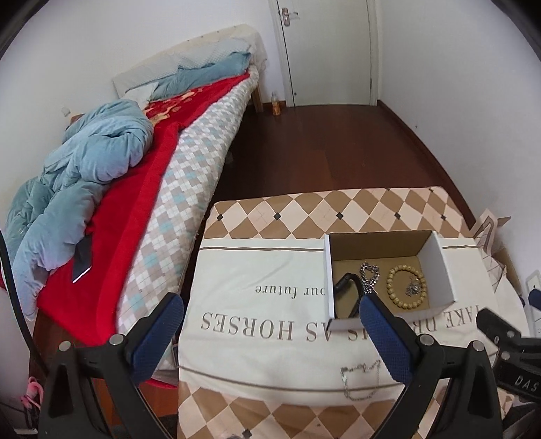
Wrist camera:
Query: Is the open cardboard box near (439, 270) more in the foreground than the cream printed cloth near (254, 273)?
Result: Yes.
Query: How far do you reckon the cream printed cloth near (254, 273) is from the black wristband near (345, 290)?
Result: About 14.9 cm.
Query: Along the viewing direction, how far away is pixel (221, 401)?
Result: About 21.1 cm.
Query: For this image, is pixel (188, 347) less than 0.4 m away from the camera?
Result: Yes.
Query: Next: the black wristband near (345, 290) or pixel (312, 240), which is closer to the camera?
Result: The black wristband near (345, 290).
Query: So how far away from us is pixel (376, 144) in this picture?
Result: About 132.6 cm.
